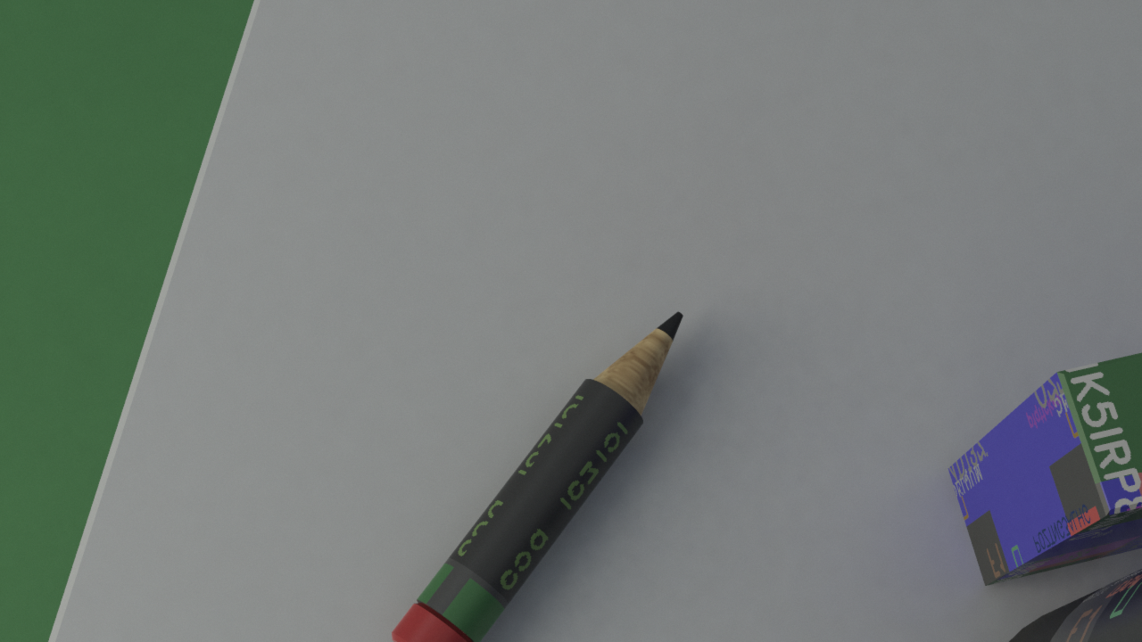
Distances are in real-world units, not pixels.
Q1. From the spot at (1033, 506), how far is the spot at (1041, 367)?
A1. 6.3 centimeters

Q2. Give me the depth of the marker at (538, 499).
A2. 34.4 centimeters

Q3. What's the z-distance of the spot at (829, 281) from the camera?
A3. 37.9 centimeters

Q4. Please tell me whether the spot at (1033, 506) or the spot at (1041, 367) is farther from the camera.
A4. The spot at (1041, 367)

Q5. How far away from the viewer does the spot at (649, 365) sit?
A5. 35.8 centimeters

